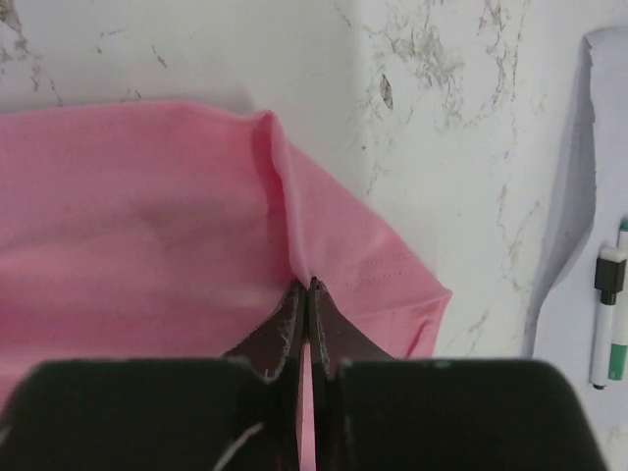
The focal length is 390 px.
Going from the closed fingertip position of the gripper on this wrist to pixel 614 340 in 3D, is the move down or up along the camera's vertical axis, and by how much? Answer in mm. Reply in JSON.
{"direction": "down", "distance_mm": 56}

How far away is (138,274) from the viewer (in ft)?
0.41

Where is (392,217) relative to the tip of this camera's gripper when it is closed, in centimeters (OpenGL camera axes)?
(3.8, 2.9, -2.3)

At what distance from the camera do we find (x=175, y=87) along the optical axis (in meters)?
0.12

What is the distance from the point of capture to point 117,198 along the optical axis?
117mm

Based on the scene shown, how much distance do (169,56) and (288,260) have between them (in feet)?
0.26

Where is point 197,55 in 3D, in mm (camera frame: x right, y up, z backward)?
(-37, 59, -124)

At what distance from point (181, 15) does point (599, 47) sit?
0.22 meters

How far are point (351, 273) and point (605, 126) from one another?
0.17 meters

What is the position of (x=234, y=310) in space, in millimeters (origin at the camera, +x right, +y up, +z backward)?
(-29, -27, -141)

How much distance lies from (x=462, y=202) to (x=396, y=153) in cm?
4.9

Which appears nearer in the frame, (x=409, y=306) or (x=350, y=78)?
(x=350, y=78)

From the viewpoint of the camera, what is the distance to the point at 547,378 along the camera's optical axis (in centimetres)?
3.3

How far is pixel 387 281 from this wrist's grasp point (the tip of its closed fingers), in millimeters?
41

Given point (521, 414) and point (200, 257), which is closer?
point (521, 414)

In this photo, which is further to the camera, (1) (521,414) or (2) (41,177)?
(2) (41,177)

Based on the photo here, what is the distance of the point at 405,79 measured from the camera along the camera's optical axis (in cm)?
16.2

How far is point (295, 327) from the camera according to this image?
0.319 feet

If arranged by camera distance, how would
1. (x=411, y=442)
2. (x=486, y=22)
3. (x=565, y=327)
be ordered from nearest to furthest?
1. (x=411, y=442)
2. (x=486, y=22)
3. (x=565, y=327)

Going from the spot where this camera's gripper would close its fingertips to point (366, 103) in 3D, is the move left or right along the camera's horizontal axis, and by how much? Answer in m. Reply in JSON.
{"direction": "right", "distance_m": 0.024}

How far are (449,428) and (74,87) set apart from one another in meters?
0.13

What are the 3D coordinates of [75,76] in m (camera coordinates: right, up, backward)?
(-0.069, 0.047, -0.110)

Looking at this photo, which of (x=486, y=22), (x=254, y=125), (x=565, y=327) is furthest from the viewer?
(x=565, y=327)

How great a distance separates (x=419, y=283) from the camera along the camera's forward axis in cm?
17.9

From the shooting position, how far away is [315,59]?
0.14 m

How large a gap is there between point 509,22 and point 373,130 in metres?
0.09

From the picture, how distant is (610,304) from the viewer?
0.26 meters
